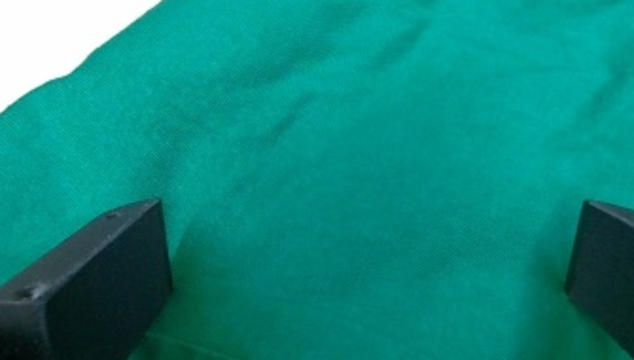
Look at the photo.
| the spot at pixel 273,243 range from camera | 4.1 in. |
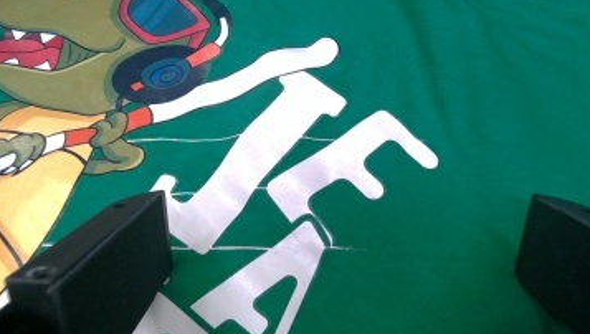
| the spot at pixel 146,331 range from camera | 3.4 in. |
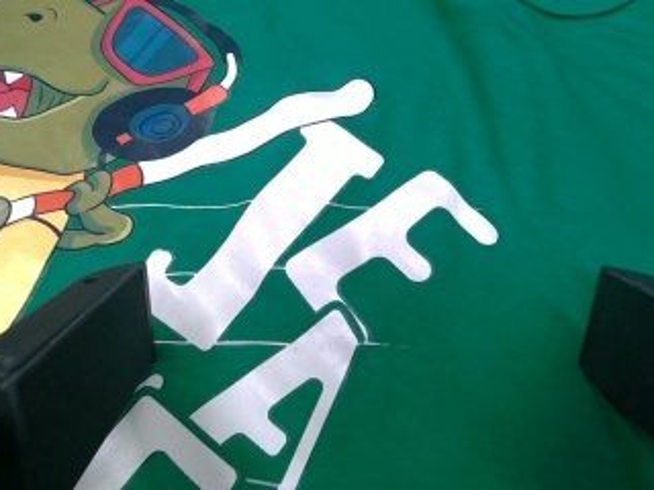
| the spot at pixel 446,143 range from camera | 4.1 in. |
